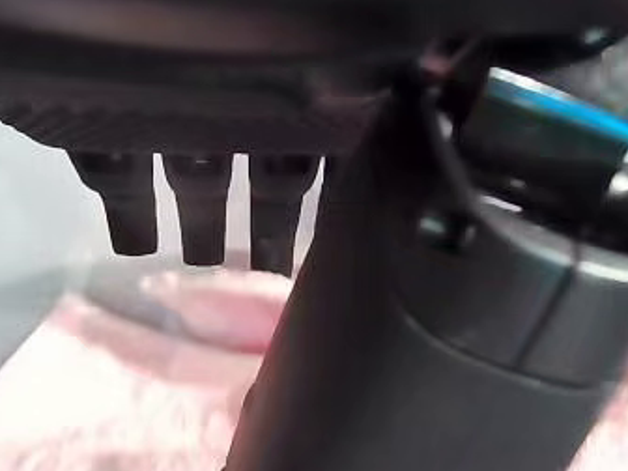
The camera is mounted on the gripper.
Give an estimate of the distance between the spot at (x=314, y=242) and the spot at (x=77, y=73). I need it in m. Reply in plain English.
In the real scene, the spot at (x=314, y=242) and the spot at (x=77, y=73) are separated by 0.032 m, point to point.

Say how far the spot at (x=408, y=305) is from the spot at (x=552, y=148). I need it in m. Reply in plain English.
The distance from the spot at (x=408, y=305) to the spot at (x=552, y=148) is 0.019 m.

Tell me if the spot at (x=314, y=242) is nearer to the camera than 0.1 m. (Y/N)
Y

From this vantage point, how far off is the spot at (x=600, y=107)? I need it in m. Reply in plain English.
The distance from the camera to the spot at (x=600, y=107) is 0.052 m.

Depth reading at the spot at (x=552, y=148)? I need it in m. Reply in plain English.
The distance from the camera to the spot at (x=552, y=148) is 0.052 m.

